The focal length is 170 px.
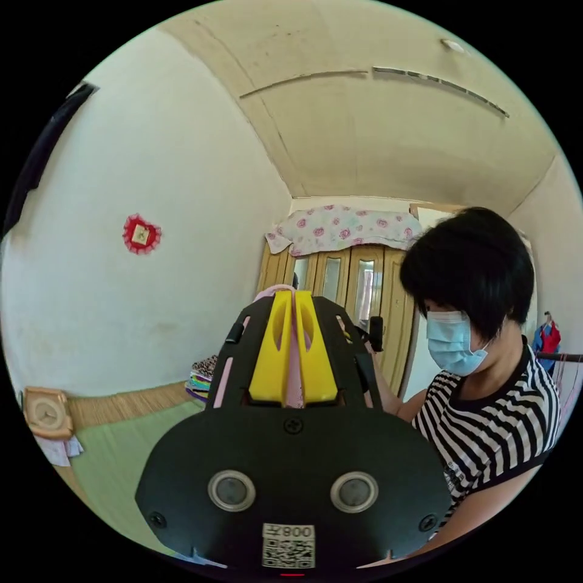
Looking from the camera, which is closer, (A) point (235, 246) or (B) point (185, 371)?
(B) point (185, 371)

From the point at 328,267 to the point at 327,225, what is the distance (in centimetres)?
64.8

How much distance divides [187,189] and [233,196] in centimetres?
63.5

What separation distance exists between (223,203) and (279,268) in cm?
122.0

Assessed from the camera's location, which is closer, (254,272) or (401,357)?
(401,357)

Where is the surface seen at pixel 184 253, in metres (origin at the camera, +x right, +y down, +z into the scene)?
(-0.989, -0.401, 1.334)

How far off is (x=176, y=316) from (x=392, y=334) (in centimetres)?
250.1

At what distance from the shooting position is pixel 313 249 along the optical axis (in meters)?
2.40

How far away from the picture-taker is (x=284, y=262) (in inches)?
98.79

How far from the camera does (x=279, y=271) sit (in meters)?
2.52

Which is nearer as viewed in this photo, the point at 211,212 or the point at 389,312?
the point at 211,212

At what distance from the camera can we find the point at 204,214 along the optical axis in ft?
4.75

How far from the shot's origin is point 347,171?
221.6cm

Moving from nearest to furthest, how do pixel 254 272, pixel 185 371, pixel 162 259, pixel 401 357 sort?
pixel 162 259 → pixel 185 371 → pixel 401 357 → pixel 254 272

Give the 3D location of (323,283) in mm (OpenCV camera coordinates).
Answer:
(430, -207, 2411)

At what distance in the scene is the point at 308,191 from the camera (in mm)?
2876

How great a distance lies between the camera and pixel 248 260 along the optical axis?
7.508 feet

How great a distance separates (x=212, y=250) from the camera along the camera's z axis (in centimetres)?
165.2

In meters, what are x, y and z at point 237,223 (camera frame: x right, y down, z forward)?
(-0.683, -0.908, 1.920)

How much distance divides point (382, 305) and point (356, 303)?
0.36 meters

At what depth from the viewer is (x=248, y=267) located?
2.30 meters

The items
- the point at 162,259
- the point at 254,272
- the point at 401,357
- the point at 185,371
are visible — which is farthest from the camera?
the point at 254,272

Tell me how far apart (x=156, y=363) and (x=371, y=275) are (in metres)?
2.75
